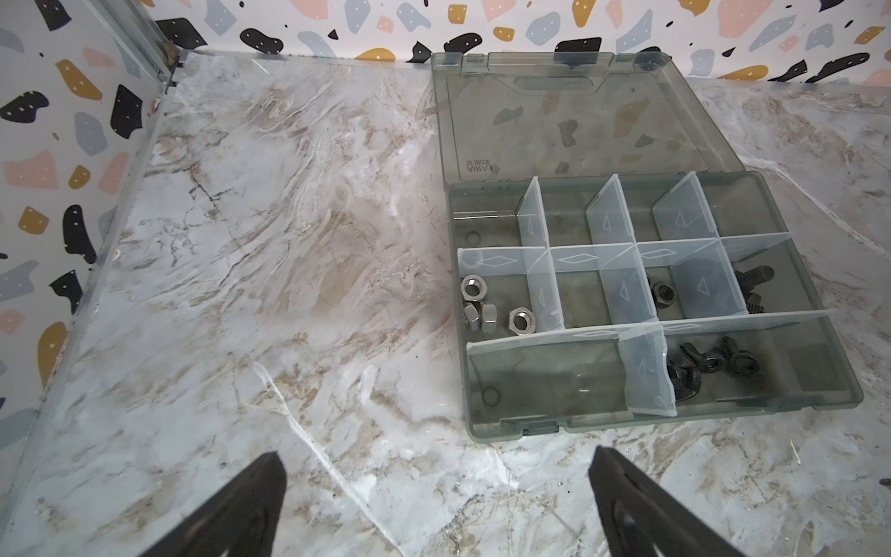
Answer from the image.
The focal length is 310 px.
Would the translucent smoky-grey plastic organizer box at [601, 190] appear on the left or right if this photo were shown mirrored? left
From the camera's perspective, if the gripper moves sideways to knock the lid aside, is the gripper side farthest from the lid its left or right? left
